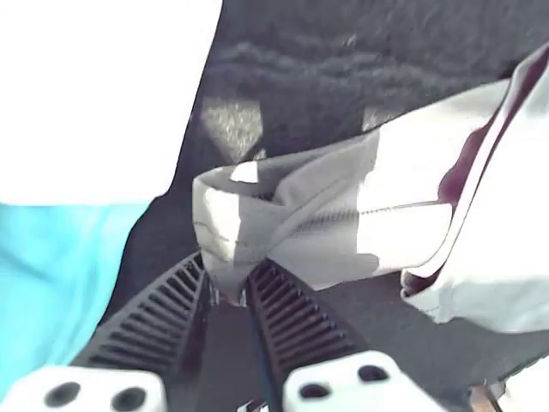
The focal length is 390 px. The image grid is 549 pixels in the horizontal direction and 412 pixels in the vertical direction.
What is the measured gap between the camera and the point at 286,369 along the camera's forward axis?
0.274 feet

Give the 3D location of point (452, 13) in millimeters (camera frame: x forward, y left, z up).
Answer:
(122, -59, 58)

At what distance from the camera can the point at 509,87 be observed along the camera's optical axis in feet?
0.46

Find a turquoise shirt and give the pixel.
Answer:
(59, 275)

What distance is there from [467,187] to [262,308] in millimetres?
107

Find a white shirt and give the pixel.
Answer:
(94, 86)

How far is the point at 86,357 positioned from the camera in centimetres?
8.2

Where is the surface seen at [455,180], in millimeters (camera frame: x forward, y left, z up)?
(158, -77, 8)

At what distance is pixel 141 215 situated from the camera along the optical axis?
0.16m

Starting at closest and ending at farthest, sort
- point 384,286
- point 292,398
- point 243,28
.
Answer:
point 292,398 → point 243,28 → point 384,286

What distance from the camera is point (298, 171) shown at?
135 mm

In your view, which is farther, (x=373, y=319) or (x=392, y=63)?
(x=373, y=319)

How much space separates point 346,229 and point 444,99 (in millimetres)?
60

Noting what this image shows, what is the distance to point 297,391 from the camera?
0.07 metres

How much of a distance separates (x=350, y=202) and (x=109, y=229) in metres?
0.09

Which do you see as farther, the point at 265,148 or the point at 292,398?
the point at 265,148

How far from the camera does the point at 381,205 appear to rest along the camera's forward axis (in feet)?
0.52

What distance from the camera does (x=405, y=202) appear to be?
0.524 feet

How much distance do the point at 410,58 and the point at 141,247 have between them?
12.7cm
